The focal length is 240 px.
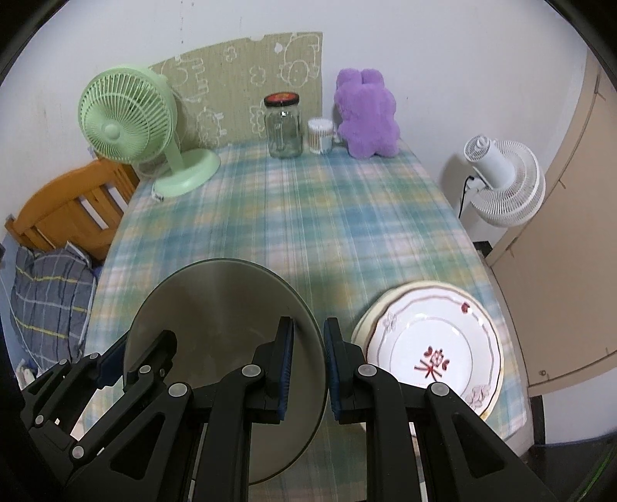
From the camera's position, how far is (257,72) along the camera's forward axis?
15.62 inches

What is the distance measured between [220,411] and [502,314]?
0.408 meters

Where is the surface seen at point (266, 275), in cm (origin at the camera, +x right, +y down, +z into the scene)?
(-2.2, 0.6, 12.7)

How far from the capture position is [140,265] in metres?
0.355

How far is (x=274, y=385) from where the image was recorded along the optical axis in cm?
7.2

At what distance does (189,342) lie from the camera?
5.89 inches

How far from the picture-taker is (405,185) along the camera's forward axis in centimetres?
43.5

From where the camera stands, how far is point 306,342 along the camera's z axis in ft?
0.362

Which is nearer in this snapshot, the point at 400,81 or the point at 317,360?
the point at 317,360

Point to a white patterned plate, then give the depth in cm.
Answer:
(432, 348), 24.5 cm

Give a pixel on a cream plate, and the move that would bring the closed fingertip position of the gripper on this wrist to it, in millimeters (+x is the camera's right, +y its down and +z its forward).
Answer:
(372,313), offset (73, 19, 128)

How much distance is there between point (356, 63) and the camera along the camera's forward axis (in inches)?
15.55

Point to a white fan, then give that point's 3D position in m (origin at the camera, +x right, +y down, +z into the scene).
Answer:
(501, 182), at (0.547, -0.231, 0.470)

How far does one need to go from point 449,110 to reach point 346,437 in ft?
2.604

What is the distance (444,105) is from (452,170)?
269 millimetres

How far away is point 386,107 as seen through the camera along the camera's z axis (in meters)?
0.410

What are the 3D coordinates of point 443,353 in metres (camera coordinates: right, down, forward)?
(0.166, 0.107, 0.240)

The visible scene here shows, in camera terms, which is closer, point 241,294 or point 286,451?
point 286,451

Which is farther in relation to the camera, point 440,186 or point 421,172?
point 440,186

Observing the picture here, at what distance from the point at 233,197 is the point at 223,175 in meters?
0.089
